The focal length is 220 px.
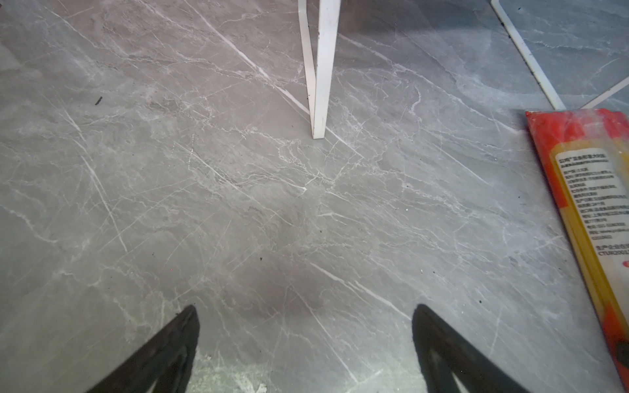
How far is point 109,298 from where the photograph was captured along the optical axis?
184 millimetres

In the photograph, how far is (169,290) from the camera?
187 mm

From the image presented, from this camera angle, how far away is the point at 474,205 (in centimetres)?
21.3

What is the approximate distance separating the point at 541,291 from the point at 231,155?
304mm

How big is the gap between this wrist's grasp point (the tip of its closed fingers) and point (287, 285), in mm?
98

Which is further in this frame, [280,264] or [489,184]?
[489,184]

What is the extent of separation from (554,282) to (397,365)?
0.153 meters

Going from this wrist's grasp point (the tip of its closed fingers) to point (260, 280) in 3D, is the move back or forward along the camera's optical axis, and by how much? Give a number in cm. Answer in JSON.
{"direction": "forward", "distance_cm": 9.6}

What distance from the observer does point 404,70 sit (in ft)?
0.911

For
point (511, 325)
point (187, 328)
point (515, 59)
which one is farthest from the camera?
point (515, 59)

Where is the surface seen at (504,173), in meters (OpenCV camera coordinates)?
(0.203, -0.019, 0.226)

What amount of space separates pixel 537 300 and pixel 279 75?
32.8 centimetres

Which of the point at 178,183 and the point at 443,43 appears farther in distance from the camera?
the point at 443,43

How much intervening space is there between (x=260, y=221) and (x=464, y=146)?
227 millimetres

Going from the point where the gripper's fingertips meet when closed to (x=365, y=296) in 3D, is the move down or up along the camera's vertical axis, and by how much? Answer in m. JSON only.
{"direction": "down", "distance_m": 0.030}

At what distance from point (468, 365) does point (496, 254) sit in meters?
0.179

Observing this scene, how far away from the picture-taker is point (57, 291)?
7.33 inches

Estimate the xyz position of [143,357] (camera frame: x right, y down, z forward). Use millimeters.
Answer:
(-49, 46, 66)

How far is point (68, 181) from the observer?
0.727ft

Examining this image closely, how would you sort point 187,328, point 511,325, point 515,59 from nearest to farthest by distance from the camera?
1. point 187,328
2. point 511,325
3. point 515,59

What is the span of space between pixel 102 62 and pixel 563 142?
0.523 m

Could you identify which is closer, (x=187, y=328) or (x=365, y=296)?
(x=187, y=328)

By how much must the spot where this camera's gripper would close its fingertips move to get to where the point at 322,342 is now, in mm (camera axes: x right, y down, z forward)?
(13, 59, 79)

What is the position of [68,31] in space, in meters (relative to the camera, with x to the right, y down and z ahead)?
(-0.325, -0.206, 0.300)

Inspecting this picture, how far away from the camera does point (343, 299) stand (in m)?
0.184

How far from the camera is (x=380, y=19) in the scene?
0.312m

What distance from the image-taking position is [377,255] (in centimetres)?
19.7
